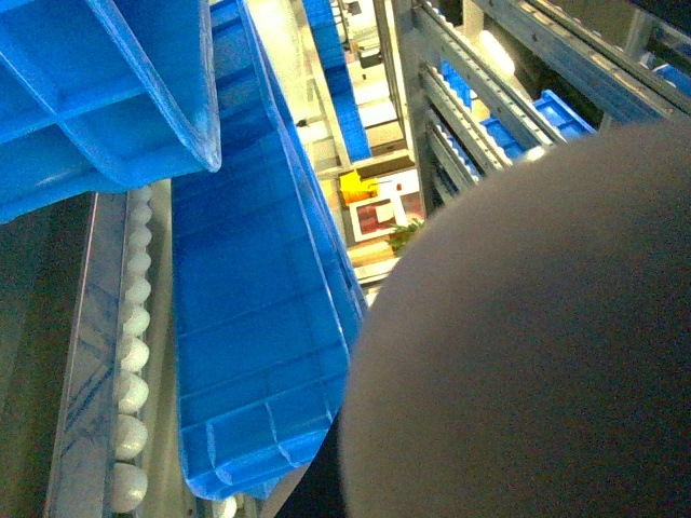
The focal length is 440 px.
How far is the spot at pixel [423, 468] away from the spot at pixel [518, 166]? (in meters) Roughly is fine. Answer in JSON.
Answer:
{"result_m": 0.05}
is the spot at pixel [294, 179] more distant from the lens than the spot at pixel [211, 422]
Answer in JSON.
Answer:
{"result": true}
Along the viewing direction, how far away is the spot at pixel [256, 233]? (in meters) Roughly is fine. Answer in JSON.
Answer:
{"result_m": 0.43}
Depth reading at the spot at pixel [235, 389]? (in meters) Roughly is fine. Answer in JSON.
Answer:
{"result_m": 0.34}
Tell me how far into the scene the spot at pixel [518, 166] sits, measured from the camera. (in meters) Roughly is fine. Answer in JSON.
Answer:
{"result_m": 0.07}
For this image, determine the depth of the spot at pixel [449, 273]. (in meters) Roughly is fine. Answer in JSON.
Answer:
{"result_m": 0.06}
So how far away from us is the spot at pixel [423, 468] in this picture? (in meters) Roughly is fine. Answer in JSON.
Answer:
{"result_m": 0.06}
